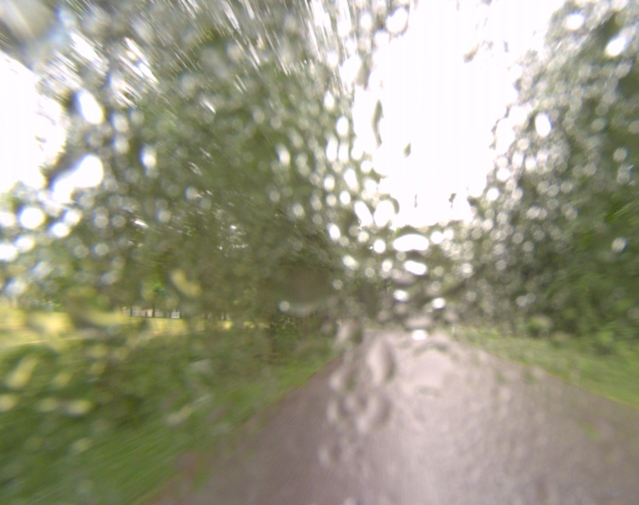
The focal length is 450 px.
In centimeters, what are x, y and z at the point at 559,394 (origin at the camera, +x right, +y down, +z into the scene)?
(500, 287, 839)

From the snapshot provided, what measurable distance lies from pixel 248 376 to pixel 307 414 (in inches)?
227

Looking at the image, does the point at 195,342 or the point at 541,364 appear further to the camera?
the point at 195,342

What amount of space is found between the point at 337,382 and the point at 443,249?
43.6 m

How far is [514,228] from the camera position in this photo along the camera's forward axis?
25.4 m

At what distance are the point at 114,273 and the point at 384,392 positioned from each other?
544cm

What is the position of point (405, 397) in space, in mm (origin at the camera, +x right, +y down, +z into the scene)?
(1761, 2844, 8518)

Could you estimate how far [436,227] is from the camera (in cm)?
5856

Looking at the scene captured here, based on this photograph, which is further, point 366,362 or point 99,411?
point 366,362

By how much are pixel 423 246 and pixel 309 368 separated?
132 feet

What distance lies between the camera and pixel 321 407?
8.11m

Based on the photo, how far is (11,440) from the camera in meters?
6.02

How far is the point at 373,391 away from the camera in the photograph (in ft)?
30.8

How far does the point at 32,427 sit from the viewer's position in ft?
20.7

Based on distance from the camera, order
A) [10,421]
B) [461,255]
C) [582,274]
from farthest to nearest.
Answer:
[461,255] > [582,274] > [10,421]

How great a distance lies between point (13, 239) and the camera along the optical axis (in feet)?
209

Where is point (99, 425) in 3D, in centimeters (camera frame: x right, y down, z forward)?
(-299, 245, 668)

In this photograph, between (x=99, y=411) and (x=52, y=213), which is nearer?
(x=99, y=411)

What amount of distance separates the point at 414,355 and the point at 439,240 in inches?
1519

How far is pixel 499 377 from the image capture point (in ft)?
35.4

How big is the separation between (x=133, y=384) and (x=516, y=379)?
851cm

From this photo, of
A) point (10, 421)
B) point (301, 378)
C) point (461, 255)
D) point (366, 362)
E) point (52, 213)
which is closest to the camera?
point (10, 421)

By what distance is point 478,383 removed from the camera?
989 cm
